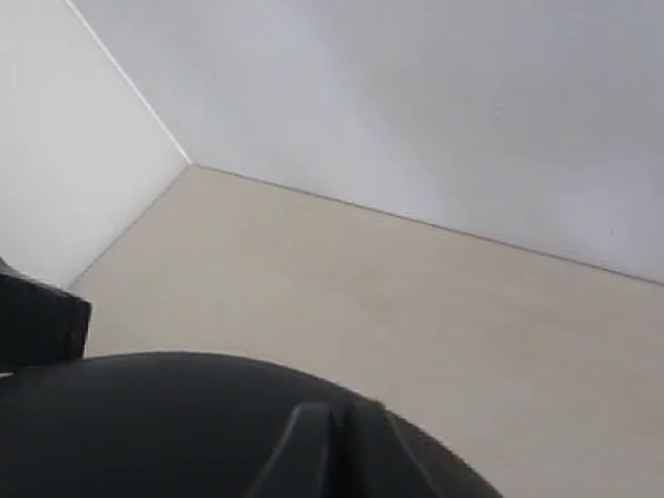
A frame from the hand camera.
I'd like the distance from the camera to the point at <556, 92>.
51.0 cm

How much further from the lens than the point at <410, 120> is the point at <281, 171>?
24.2 cm

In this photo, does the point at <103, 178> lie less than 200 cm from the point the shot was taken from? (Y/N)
Y

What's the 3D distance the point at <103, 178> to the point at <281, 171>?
24.1 cm

